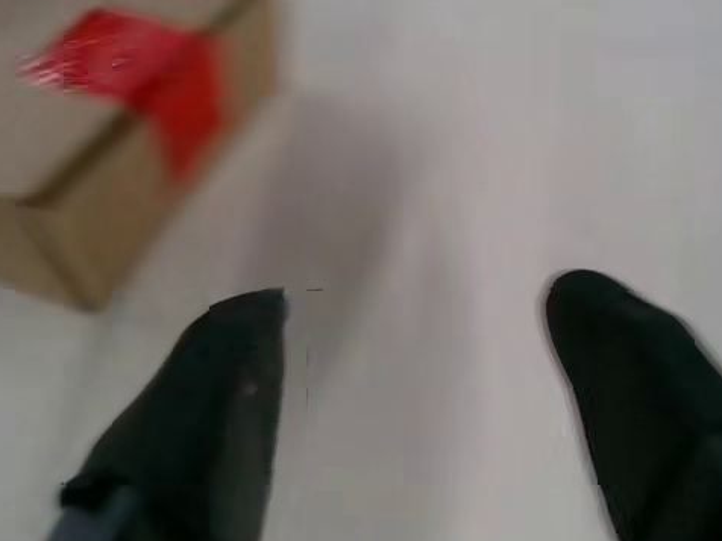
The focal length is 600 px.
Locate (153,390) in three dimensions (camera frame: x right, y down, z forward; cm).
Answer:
(-2.3, 1.3, 6.7)

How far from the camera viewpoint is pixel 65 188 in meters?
0.183

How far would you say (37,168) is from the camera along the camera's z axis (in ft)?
0.602

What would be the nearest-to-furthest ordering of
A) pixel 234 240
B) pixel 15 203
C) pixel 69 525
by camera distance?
pixel 69 525, pixel 15 203, pixel 234 240

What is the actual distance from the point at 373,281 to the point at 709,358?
6.21 inches

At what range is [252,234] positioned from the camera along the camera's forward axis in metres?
0.241

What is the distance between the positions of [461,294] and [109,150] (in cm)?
12.6

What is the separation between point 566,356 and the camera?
0.094 m

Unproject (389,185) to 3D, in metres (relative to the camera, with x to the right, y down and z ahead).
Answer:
(0.011, -0.036, 0.254)

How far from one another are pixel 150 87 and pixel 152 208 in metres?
0.045

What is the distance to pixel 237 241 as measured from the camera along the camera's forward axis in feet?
0.783

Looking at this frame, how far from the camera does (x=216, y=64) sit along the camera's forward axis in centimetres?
23.7

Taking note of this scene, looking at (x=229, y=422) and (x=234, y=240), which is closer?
(x=229, y=422)

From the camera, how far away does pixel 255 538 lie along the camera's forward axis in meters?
0.076

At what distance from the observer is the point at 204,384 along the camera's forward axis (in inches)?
2.65

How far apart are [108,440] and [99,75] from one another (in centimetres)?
18.5

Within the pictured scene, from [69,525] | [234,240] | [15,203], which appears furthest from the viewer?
[234,240]

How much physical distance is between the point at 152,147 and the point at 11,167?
46mm

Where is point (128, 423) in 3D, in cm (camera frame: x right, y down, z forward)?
(-2.4, 1.6, 6.3)

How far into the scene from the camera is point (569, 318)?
0.092m

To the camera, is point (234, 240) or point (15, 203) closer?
point (15, 203)

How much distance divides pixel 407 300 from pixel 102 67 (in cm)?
13.5
